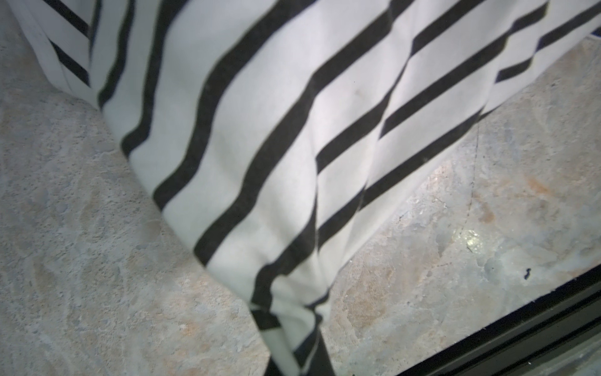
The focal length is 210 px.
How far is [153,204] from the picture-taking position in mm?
134

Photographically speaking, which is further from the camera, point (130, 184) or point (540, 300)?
point (540, 300)

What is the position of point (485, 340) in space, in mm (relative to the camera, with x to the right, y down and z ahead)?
(168, 124, 187)

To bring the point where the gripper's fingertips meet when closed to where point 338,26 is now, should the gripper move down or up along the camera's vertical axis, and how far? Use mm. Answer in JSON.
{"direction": "up", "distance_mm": 101}

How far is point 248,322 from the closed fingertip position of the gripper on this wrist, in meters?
0.090

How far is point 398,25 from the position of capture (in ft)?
0.272

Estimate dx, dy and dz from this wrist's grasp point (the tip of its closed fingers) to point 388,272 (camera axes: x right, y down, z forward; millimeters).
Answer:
(71, 8, 67)

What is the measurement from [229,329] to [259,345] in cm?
2.7

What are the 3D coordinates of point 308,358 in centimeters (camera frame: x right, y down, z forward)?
(0.3, 4.7, 6.3)

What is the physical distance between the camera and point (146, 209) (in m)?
0.134

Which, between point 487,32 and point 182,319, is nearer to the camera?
point 487,32

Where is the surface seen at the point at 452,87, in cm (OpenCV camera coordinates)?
(7.7, -4.8, 10.4)

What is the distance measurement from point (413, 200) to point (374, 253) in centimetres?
4.6

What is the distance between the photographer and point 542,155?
0.151 meters

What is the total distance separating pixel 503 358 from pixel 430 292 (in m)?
0.106

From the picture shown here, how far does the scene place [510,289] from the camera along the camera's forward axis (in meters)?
0.177

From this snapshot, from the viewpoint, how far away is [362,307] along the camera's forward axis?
0.168 meters

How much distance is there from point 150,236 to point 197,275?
0.040 m

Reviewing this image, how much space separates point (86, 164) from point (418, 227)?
0.221 meters

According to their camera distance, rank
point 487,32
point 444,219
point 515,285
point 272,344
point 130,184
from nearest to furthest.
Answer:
point 272,344
point 487,32
point 130,184
point 444,219
point 515,285

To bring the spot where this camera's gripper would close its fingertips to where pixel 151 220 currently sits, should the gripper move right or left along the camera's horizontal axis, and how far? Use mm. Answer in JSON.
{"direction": "left", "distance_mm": 95}

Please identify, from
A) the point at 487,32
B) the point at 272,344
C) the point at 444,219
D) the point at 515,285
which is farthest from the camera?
the point at 515,285

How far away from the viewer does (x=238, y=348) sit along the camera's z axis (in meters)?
0.169

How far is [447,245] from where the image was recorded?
162 millimetres

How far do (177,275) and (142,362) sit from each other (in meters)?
0.079

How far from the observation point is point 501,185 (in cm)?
15.4

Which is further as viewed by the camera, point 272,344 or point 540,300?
point 540,300
